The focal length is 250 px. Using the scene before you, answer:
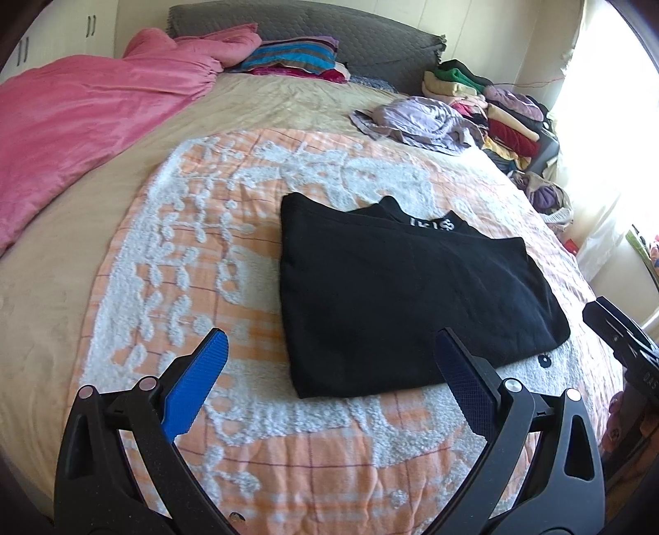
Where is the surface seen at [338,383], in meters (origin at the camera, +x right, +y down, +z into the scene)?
(0.008, 0.094, 0.181)

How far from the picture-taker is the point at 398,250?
0.29m

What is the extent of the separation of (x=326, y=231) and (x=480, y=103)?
1746mm

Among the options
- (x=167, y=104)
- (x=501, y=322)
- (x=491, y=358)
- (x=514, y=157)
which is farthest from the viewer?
(x=514, y=157)

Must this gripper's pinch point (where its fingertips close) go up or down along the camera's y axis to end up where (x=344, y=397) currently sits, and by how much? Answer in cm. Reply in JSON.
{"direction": "down", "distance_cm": 7.0}

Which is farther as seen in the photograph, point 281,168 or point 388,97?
point 388,97

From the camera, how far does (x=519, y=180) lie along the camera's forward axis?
1.27 meters

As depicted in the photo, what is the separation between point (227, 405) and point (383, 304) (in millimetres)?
162

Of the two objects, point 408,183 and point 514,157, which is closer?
point 408,183

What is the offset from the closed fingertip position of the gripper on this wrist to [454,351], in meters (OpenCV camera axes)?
(0.051, 0.001, -0.041)

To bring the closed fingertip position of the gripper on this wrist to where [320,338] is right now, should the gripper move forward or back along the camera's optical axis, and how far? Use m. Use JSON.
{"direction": "forward", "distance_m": 0.066}

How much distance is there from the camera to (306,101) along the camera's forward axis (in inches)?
31.47

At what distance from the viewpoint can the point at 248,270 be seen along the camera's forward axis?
0.25 metres

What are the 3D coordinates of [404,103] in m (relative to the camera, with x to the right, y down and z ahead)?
(0.250, -0.524, 0.695)

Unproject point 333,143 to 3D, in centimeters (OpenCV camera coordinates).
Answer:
(0.9, -25.9, 51.1)

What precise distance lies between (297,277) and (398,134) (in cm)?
59.8

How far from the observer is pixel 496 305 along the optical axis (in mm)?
255

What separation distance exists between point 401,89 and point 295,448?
2.14 m

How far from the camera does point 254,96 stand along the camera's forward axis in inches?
30.37

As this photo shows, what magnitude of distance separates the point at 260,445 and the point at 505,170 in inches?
78.69

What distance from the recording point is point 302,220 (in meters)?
0.27

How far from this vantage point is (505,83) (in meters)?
1.45

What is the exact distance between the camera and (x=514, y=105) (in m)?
1.20

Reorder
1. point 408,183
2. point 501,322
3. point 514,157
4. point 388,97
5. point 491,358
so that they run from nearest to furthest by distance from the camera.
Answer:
point 491,358
point 501,322
point 408,183
point 388,97
point 514,157

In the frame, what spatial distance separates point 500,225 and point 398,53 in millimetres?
1760

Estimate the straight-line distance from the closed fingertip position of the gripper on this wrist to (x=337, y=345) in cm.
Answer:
7.8
